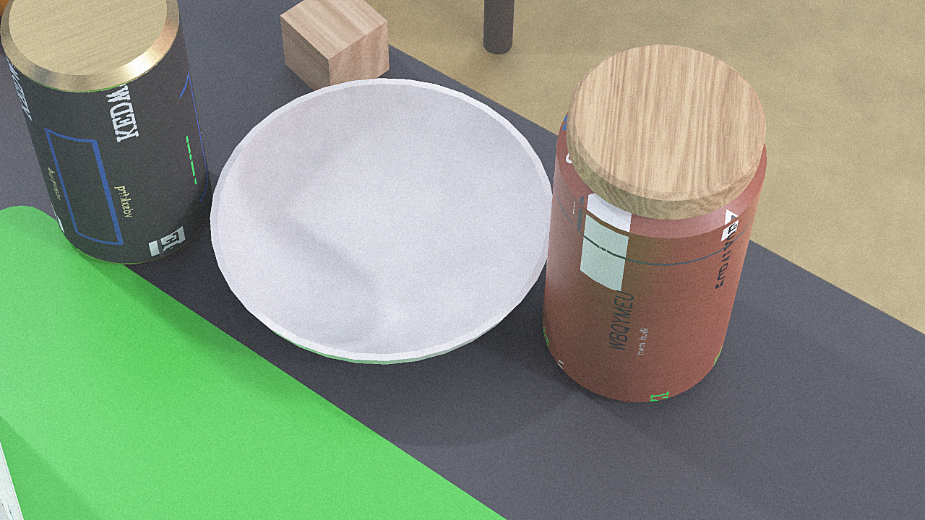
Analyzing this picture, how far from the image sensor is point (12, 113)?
0.801 metres

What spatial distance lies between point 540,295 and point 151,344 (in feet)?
0.525

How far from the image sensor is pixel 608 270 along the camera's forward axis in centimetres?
64.6

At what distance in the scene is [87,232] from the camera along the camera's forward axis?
738 millimetres

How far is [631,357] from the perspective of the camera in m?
0.688

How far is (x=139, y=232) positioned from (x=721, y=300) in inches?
9.27

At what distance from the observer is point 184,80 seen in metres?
0.694

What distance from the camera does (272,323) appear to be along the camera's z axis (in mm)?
702

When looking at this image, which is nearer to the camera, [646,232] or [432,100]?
[646,232]

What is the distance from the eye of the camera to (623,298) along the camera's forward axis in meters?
0.657

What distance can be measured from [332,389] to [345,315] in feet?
0.108

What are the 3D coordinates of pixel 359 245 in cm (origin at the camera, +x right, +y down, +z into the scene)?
(-4.3, -0.6, 75.9)

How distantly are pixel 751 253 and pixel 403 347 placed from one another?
15.5cm

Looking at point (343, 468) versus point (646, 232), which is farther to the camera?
point (343, 468)

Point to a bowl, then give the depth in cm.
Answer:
[381, 220], 76.6 cm

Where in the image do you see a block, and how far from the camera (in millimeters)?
(334, 42), 782 millimeters

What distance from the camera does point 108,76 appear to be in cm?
65.8

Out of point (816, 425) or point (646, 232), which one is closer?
point (646, 232)

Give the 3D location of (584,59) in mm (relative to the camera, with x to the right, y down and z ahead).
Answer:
(116, -190, 1726)
